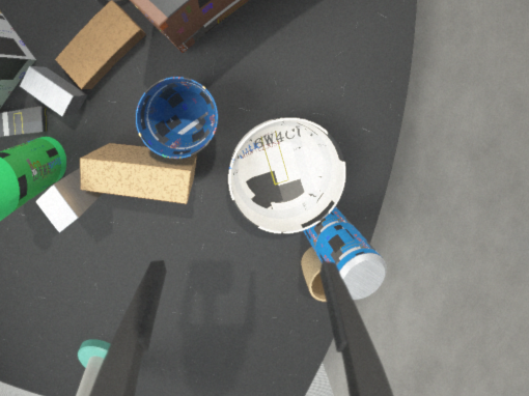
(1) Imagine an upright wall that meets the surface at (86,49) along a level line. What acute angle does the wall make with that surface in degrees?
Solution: 90°
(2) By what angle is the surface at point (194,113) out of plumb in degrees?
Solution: 90°
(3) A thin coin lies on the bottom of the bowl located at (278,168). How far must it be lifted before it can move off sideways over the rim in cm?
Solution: 5.2 cm
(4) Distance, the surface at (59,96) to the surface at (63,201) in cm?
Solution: 11.9 cm
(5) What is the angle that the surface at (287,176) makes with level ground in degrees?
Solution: 0°
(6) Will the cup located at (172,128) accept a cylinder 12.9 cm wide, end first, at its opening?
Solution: no
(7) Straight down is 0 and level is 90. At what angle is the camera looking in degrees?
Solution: 22°
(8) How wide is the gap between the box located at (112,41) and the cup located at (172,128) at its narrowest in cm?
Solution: 6.9 cm
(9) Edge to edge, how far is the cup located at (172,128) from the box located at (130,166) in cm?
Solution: 1.0 cm
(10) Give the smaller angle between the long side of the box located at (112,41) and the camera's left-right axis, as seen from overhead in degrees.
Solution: 37°
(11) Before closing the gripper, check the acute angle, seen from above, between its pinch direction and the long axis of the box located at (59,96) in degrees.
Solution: 38°
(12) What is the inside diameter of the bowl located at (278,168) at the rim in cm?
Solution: 11.6 cm
